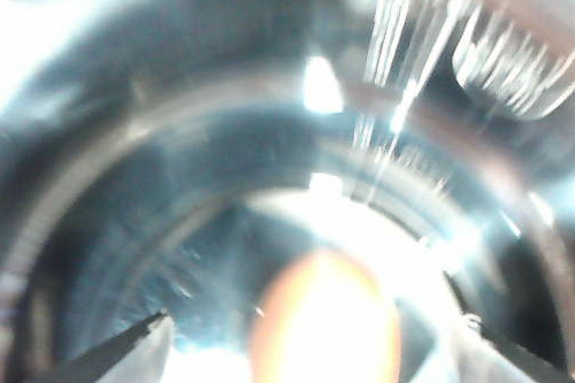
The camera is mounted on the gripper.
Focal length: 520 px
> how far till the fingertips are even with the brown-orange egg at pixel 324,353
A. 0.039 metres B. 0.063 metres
A. 0.039 metres
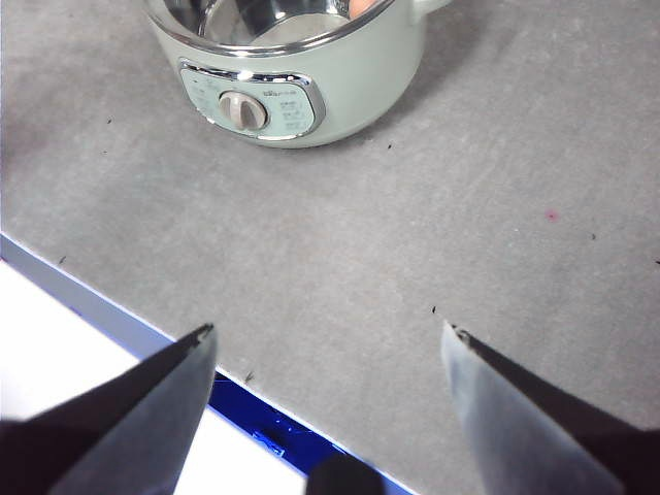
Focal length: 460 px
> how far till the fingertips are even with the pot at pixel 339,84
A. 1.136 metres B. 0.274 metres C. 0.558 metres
B. 0.274 metres
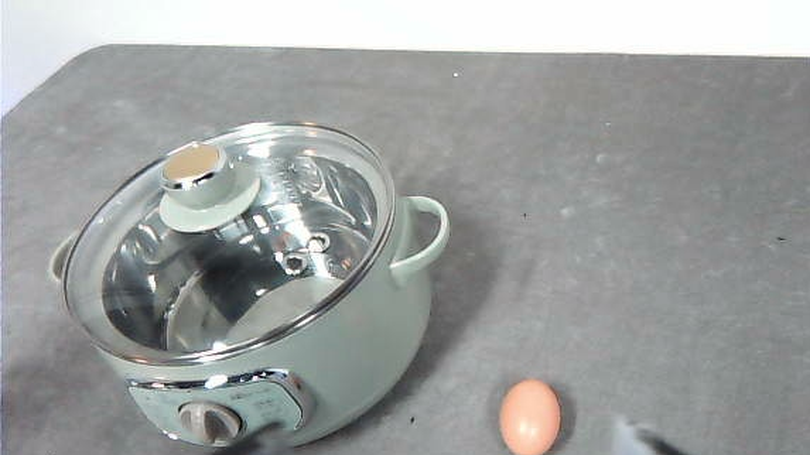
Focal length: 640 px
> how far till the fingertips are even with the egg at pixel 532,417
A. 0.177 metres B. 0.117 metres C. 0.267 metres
C. 0.267 metres
